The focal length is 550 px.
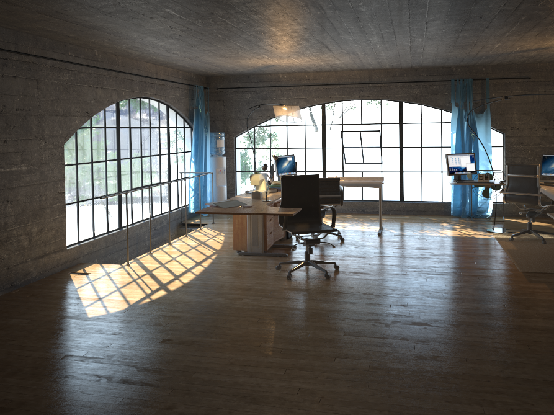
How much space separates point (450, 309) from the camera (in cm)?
464

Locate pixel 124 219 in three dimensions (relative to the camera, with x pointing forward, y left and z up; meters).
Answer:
(21.27, 5.86, -0.45)

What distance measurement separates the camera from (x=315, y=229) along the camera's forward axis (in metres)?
5.67

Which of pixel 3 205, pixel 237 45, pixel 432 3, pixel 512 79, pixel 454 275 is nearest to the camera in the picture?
pixel 432 3

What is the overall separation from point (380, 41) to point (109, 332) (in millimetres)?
4217

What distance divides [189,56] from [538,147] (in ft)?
19.0

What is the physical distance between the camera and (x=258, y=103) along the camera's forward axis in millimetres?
9882

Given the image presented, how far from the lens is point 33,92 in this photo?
18.1 ft

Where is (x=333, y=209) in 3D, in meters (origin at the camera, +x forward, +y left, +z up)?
(5.75, -0.59, -0.02)

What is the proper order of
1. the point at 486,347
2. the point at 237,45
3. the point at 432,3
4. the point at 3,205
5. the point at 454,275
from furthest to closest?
the point at 237,45
the point at 454,275
the point at 3,205
the point at 432,3
the point at 486,347

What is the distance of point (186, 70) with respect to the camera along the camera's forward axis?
891 centimetres

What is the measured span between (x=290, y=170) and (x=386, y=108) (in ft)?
49.4

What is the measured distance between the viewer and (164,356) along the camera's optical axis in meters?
3.82

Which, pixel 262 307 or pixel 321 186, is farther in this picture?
pixel 321 186

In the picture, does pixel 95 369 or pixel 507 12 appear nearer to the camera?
pixel 95 369

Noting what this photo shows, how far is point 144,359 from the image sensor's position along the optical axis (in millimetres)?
3784

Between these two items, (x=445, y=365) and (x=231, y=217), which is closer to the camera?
(x=445, y=365)

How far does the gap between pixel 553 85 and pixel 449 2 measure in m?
5.40

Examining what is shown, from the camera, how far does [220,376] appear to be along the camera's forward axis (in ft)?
11.5

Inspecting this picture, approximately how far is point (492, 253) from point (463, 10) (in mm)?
3168

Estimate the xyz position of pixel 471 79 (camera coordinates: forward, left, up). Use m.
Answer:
(8.81, -3.20, 2.10)

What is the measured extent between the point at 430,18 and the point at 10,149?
4.18 metres

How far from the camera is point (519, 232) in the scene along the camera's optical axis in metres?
7.28
